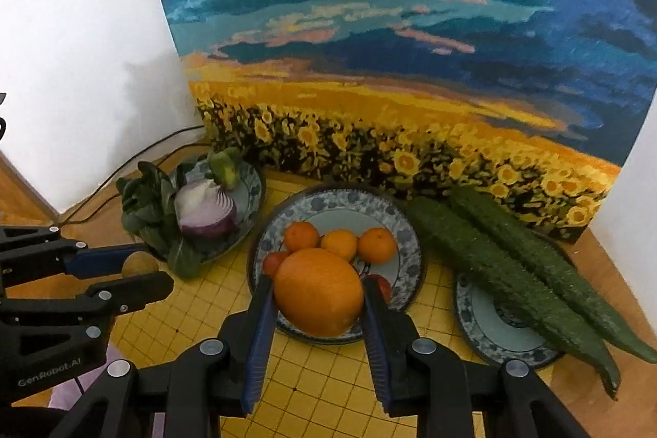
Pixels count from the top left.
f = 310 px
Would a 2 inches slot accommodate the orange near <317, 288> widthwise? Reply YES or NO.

YES

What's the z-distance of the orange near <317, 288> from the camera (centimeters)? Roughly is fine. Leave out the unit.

10

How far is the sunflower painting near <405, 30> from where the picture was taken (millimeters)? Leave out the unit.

209

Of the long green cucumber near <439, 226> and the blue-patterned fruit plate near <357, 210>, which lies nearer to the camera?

long green cucumber

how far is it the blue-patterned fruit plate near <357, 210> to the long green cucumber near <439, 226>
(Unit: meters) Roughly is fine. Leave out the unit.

0.10

